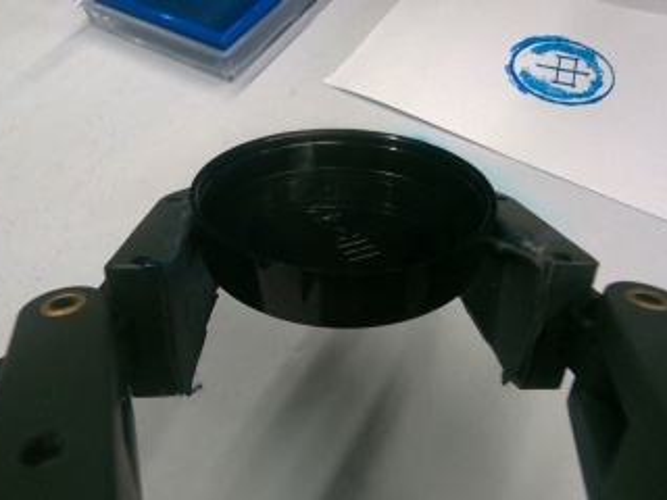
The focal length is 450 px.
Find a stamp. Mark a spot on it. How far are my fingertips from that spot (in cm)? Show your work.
Where the fingertips would meet: at (330, 230), depth ≈ 10.8 cm
Stamp: at (559, 71), depth ≈ 18.2 cm
Ahead = object depth - fingertip depth = 18.2 - 10.8 = 7.4 cm
Right of the fingertips ≈ 9.6 cm
Down from the fingertips ≈ -6.8 cm
Distance = sqrt(ahead^2 + right^2 + down^2) = sqrt(7.4^2 + 9.6^2 + (-6.8)^2) = 13.9 cm
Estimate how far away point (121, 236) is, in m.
0.15
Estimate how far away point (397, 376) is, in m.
0.12
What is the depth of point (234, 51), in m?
0.18
